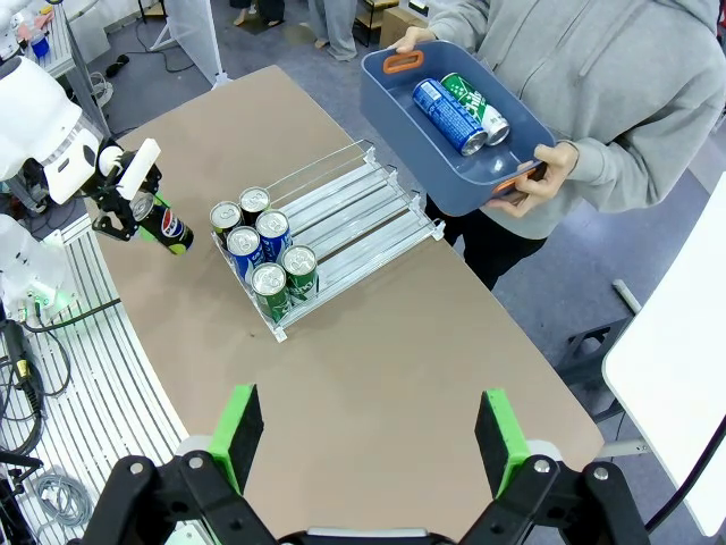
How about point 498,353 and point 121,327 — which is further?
point 121,327

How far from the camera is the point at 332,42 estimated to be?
219.1 cm

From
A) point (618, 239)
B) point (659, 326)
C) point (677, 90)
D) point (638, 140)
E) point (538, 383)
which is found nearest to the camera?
point (677, 90)

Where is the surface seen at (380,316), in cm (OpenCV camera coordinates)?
(3.4, 5.9, 71.8)

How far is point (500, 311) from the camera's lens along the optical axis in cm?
74.0

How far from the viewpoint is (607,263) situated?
1.882 m

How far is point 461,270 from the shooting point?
30.19 inches

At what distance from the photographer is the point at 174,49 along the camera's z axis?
88.93 inches

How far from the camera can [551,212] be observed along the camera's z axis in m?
0.747

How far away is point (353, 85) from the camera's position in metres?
2.183

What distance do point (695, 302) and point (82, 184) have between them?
1278 millimetres

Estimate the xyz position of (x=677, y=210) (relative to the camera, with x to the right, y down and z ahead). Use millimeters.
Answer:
(2122, -486, 2118)

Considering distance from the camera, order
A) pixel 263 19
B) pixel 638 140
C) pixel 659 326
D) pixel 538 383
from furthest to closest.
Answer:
pixel 263 19, pixel 659 326, pixel 538 383, pixel 638 140

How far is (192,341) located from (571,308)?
5.564 feet

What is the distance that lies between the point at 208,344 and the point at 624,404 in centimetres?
82.5

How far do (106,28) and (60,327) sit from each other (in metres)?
2.966

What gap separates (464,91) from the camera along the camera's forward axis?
59.7 cm

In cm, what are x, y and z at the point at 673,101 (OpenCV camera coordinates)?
(45.0, -26.2, 42.1)

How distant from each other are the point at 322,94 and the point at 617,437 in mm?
2357

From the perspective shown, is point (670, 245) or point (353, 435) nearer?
point (353, 435)

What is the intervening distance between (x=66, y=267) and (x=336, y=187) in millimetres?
699

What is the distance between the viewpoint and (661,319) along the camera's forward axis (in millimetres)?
773

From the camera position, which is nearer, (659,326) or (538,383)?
(538,383)
